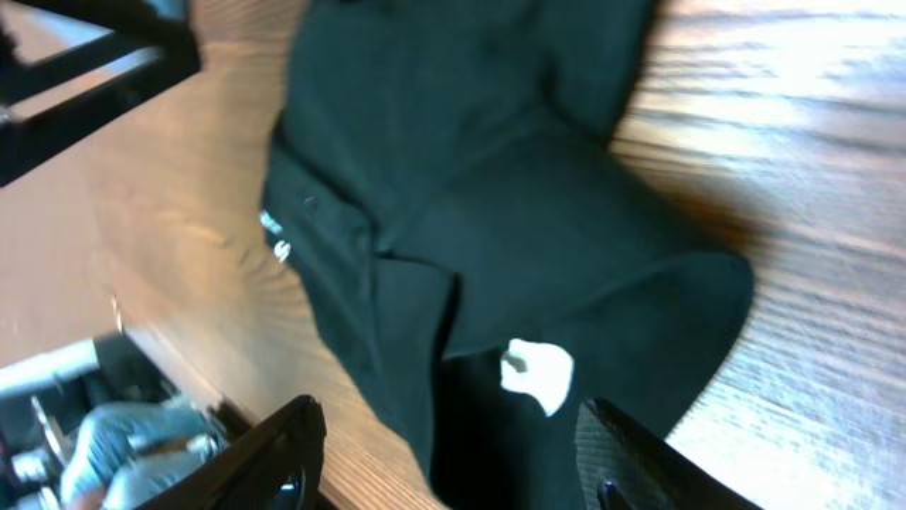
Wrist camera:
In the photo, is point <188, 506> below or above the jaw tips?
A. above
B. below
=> B
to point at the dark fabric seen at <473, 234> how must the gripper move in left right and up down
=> right by 9 mm, up by 8 mm
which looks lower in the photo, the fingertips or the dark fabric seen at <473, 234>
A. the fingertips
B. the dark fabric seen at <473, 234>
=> A
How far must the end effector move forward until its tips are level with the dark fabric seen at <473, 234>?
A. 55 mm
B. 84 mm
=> B
